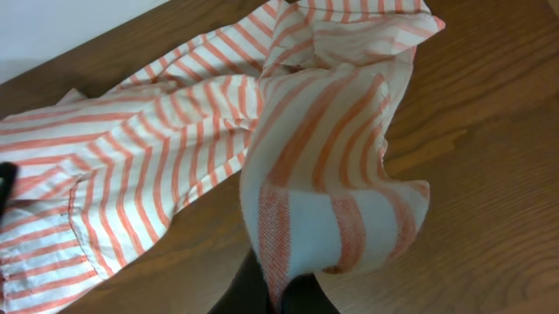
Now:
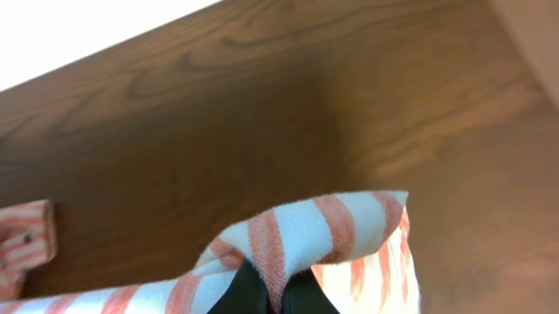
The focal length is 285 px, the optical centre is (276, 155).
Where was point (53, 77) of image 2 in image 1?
[35, 76]
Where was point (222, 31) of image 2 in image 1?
[213, 16]
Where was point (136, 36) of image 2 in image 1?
[120, 26]
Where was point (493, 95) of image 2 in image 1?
[527, 76]
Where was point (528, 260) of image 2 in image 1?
out of view
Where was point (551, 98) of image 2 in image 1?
out of view
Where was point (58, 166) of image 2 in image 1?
hidden
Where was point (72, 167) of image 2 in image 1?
hidden
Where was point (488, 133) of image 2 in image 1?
[520, 120]
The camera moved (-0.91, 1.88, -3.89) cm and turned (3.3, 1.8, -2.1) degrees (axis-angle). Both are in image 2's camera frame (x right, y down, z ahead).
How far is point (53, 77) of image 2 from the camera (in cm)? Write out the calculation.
Same point in image 1: (35, 76)
Lens distortion: small
With the camera's turn undone = (35, 76) rotated by (-3.3, -1.8, 2.1) degrees = (26, 83)
Shift in x = 26 - 53 = -27 px
Pixels from centre = 26 - 276 = -250 px
Depth = (focal length · move right - pixels from centre · move ahead) / shift = (285 · (-0.91) - (-250) · (-3.89)) / (-27) = (-259.35 - 972.5) / (-27) = -1231.85 / (-27) = 45.6 cm
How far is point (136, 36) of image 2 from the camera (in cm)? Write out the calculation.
Same point in image 1: (120, 26)
Lens distortion: small
With the camera's turn undone = (120, 26) rotated by (-3.3, -1.8, 2.1) degrees = (117, 38)
Shift in x = 117 - 136 = -19 px
Pixels from centre = 117 - 276 = -159 px
Depth = (focal length · move right - pixels from centre · move ahead) / shift = (285 · (-0.91) - (-159) · (-3.89)) / (-19) = (-259.35 - 618.51) / (-19) = -877.86 / (-19) = 46.2 cm
